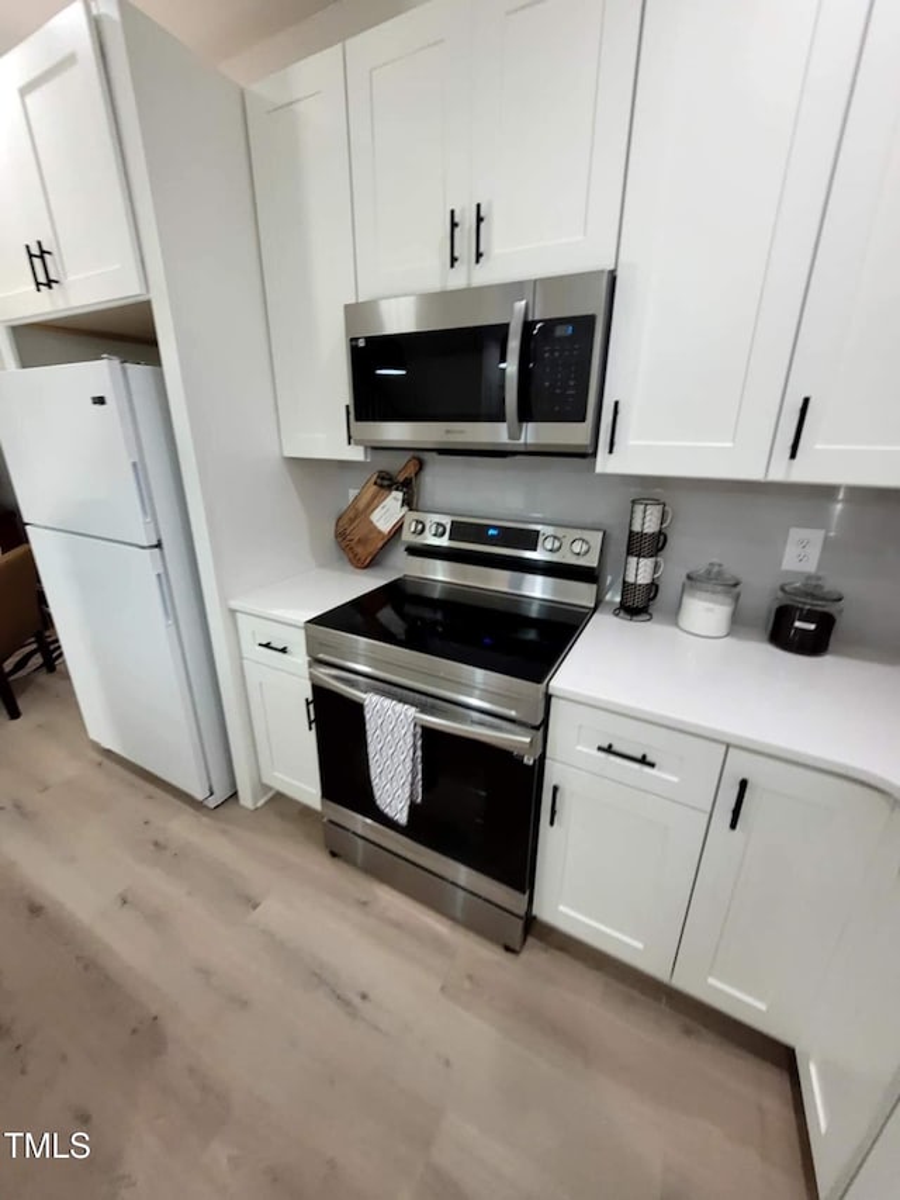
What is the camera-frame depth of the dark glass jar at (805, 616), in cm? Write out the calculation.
Edges: (815, 575), (793, 654)
True size across the view ~ 21.3 cm
Size in pixels = sqrt((815 - 793)**2 + (654 - 575)**2) = 82 px
Focal length ~ 480 px
Distance from the camera = focal length * true size / size in pixels = 480 * 21.3 / 82 = 124.7 cm
